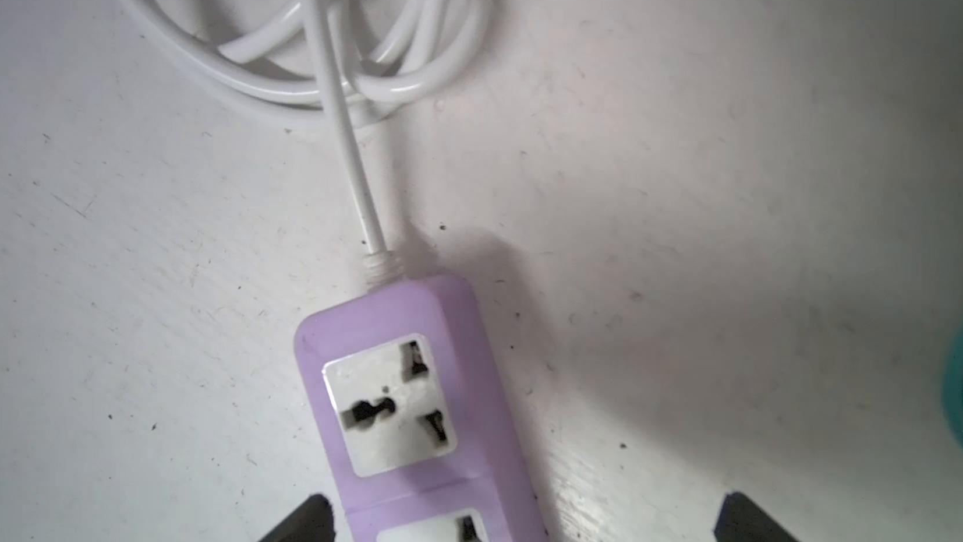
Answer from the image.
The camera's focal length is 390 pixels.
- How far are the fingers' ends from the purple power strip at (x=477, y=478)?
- about 23 millimetres
